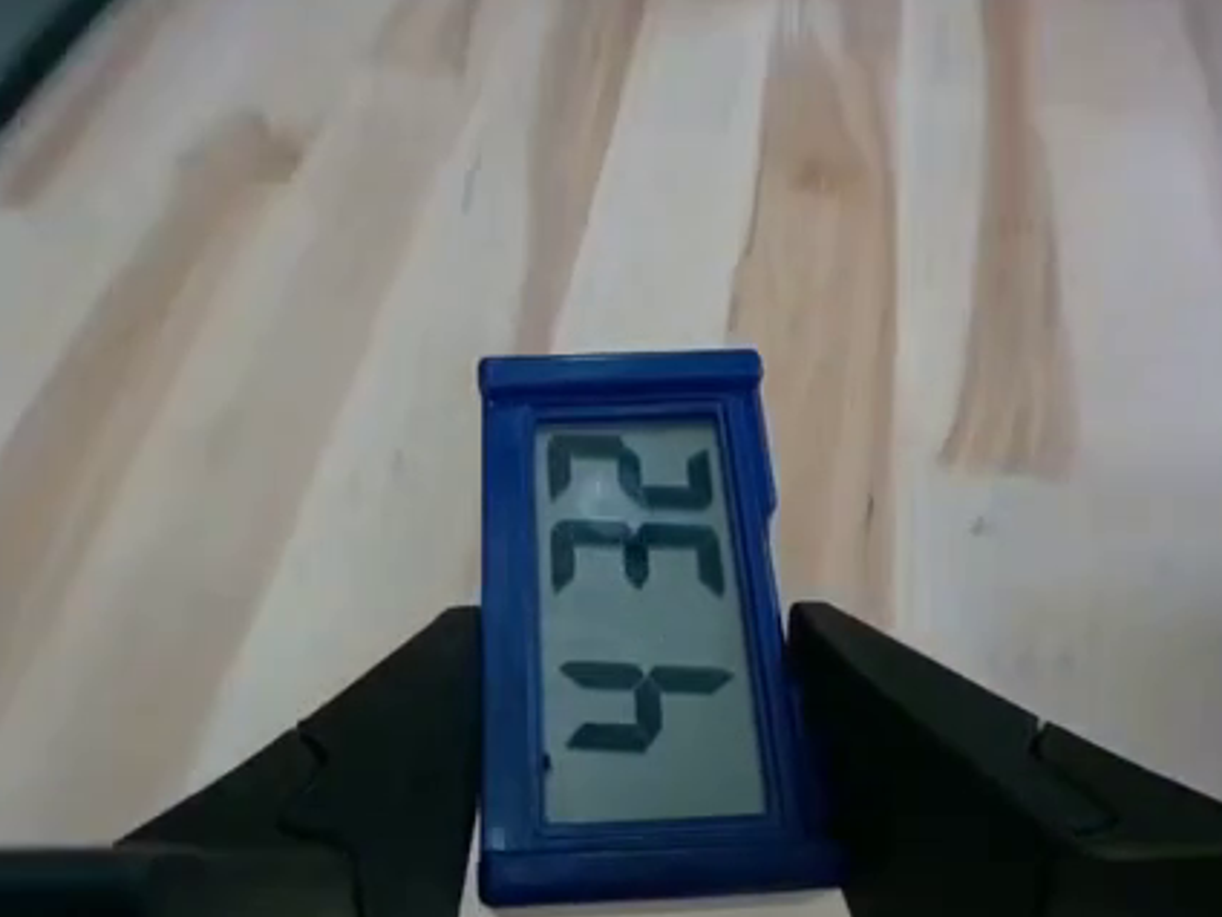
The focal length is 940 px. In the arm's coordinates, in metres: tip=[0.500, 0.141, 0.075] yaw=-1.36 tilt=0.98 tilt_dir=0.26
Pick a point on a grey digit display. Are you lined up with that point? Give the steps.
Grey digit display: pixel (647, 673)
Spot straight below the gripper: (661, 663)
Offset right in the image ≈ -0.002 m
Offset up in the image ≈ -0.007 m
Image right, in the arm's axes = (cos(yaw), sin(yaw)) = (cos(-1.36), sin(-1.36)) = (0.209, -0.978)
Image up, in the arm's axes = (-sin(yaw), cos(yaw)) = (0.978, 0.209)
Move = offset right × image right + offset up × image up = -0.002 × (0.209, -0.978) + (-0.007) × (0.978, 0.209) = (-0.007, 0.000) m
New position = tip + move = (0.500, 0.141) + (-0.007, 0.000) = (0.493, 0.141) m
Distance to move = √((-0.007)² + 0.000²) = 0.007 m
Lined up (within 0.02 m)? 0.007 < 0.02, so yes
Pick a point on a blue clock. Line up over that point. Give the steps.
Blue clock: pixel (647, 759)
Spot straight below the gripper: (661, 663)
Offset right in the image ≈ -0.002 m
Offset up in the image ≈ -0.016 m
Image right, in the arm's axes = (cos(yaw), sin(yaw)) = (cos(-1.36), sin(-1.36)) = (0.209, -0.978)
Image up, in the arm's axes = (-sin(yaw), cos(yaw)) = (0.978, 0.209)
Move = offset right × image right + offset up × image up = -0.002 × (0.209, -0.978) + (-0.016) × (0.978, 0.209) = (-0.016, -0.001) m
New position = tip + move = (0.500, 0.141) + (-0.016, -0.001) = (0.484, 0.140) m
Distance to move = √((-0.016)² + (-0.001)²) = 0.016 m
Already lined up (within 0.02 m)? 0.016 < 0.02, so yes
